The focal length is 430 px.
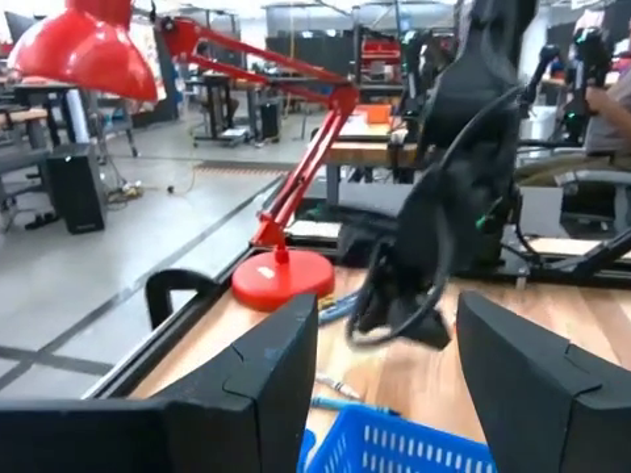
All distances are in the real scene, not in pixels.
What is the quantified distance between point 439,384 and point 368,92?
2.638 m

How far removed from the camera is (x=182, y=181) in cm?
452.3

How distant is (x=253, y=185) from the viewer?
14.060 ft

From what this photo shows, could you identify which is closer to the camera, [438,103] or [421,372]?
[438,103]

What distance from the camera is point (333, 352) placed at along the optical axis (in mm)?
484

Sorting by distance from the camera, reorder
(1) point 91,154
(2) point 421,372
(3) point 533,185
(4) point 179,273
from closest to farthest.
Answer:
1. (2) point 421,372
2. (4) point 179,273
3. (3) point 533,185
4. (1) point 91,154

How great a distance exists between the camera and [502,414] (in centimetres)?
7.9

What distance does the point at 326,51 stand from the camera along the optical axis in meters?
5.190

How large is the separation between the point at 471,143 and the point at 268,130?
5.856 meters

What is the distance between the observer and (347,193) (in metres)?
1.610

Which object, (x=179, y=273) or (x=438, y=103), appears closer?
(x=438, y=103)

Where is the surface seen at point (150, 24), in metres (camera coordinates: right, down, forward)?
(-0.167, -0.216, 0.448)

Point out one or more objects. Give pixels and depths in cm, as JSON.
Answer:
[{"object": "blue basket", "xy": [387, 451], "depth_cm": 32.2}]

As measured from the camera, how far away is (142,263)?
9.011 ft

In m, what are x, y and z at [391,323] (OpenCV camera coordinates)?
(0.068, 0.078, 0.375)

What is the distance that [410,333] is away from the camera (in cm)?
35.9

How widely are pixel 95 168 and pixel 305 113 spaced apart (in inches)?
146.89

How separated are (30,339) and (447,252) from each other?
7.446ft
